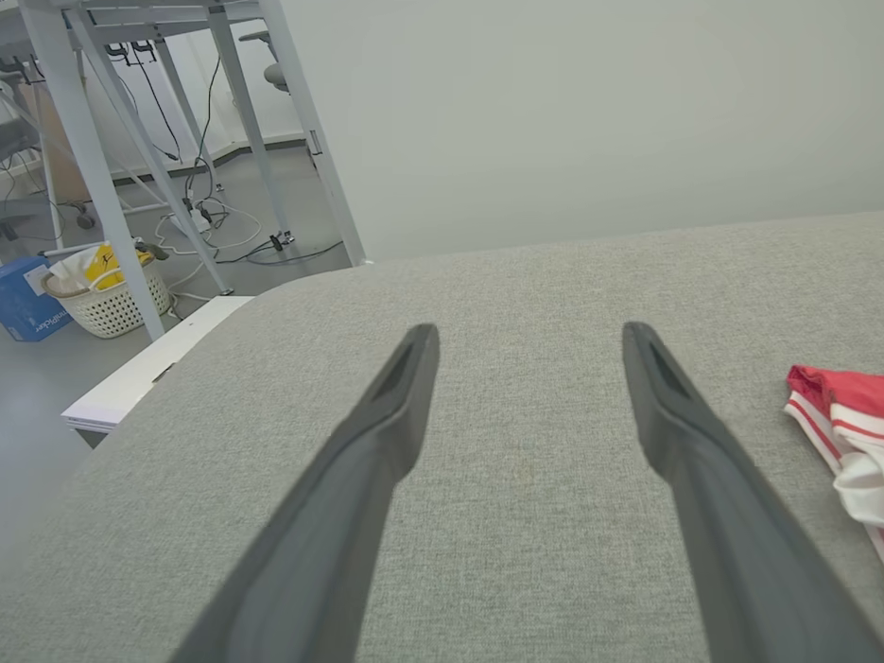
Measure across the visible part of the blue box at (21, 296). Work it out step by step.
Physical span ≈ 23.2 cm
Opposite edges: (6, 264), (43, 339)
Span in the image = √((43 − 6)² + (339 − 264)²) = 84 px
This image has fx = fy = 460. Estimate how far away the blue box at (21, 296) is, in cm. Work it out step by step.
Distance from the camera = focal length × physical span ÷ span in the image = 460 × 23.2 ÷ 84 = 127.0 cm
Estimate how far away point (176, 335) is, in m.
0.820
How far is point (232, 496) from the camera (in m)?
0.251
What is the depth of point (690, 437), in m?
0.076
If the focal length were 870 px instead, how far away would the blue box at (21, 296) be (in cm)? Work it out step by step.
Distance from the camera = focal length × physical span ÷ span in the image = 870 × 23.2 ÷ 84 = 240.3 cm
